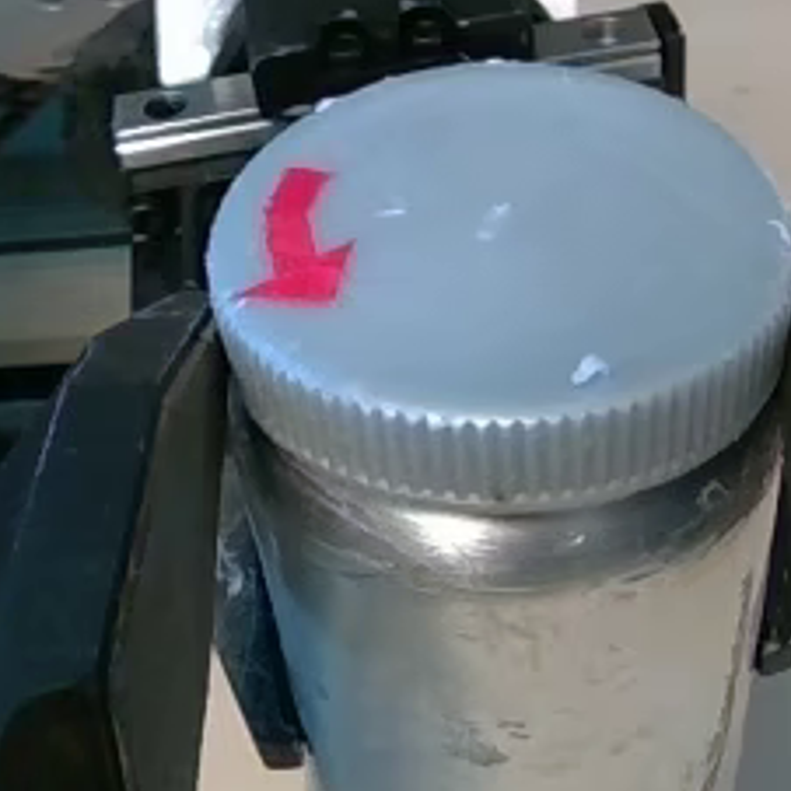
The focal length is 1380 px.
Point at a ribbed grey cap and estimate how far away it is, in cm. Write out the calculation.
Location: (502, 285)
Opposite edges: (210, 268), (790, 304)
Size in pixels = sqrt((790 - 210)^2 + (304 - 268)^2) = 581 px
Actual size: about 4.9 cm
Distance = focal length * actual size / size in pixels = 1380 * 4.9 / 581 = 11.6 cm
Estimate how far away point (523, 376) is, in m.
0.11
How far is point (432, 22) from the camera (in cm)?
17.0
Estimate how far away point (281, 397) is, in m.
0.11
